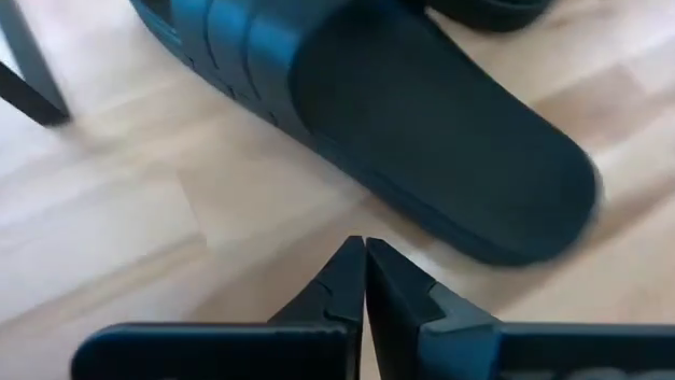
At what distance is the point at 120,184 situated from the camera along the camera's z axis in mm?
158

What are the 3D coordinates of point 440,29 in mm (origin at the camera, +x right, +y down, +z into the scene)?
(59, -92, 201)

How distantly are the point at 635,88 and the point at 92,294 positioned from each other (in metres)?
0.317

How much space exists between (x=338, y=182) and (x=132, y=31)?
13.2 cm

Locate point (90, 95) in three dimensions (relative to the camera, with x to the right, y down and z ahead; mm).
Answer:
(-119, -46, 167)

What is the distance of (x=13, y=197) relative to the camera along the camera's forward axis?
0.150 meters

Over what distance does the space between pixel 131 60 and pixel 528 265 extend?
0.222m

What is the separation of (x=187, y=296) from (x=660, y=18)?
33.8 cm

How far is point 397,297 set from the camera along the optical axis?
0.224 feet

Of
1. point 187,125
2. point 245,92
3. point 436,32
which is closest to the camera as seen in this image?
point 245,92

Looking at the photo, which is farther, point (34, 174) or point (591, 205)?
point (591, 205)

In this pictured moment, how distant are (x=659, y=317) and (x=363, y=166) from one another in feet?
0.569

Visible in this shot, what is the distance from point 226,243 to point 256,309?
3.2cm

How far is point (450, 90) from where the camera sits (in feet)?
0.610

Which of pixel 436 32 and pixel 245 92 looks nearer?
pixel 245 92

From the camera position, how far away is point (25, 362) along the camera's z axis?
0.135m

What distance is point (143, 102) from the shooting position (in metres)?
0.170

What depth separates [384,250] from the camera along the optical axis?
3.62 inches

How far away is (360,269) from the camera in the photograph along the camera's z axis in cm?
7.8

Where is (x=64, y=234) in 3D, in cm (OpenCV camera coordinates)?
(-11.8, 1.9, 14.9)

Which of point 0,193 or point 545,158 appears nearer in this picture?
point 0,193

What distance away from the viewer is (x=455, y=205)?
0.548ft

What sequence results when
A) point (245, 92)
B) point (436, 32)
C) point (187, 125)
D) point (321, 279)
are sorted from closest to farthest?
point (321, 279) < point (245, 92) < point (187, 125) < point (436, 32)
